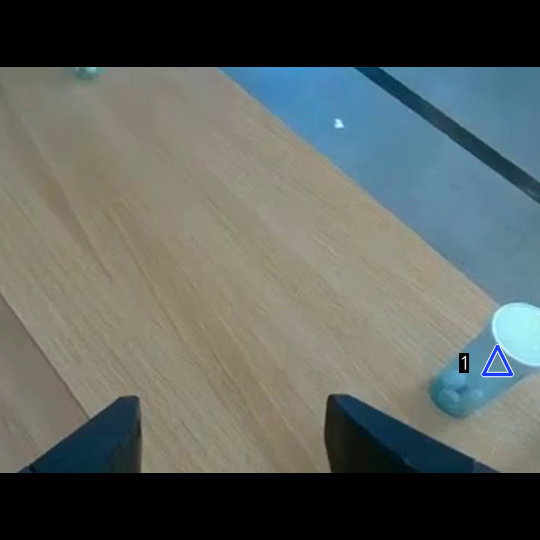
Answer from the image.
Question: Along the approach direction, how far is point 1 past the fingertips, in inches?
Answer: Around 3.5 in forward.

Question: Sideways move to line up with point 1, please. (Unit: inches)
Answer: About 4.0 in to the right.

